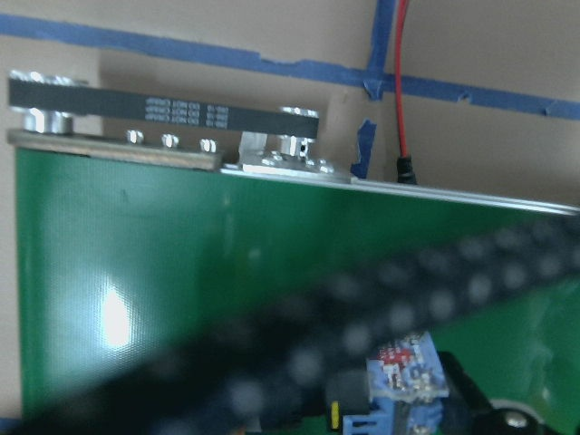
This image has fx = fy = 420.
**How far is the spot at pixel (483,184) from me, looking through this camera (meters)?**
0.249

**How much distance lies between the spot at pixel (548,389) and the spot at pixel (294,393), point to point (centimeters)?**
13.4

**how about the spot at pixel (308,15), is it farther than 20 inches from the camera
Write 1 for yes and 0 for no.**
0

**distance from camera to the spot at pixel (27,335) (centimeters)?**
17.4

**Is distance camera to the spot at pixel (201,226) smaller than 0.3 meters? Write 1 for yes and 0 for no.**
1

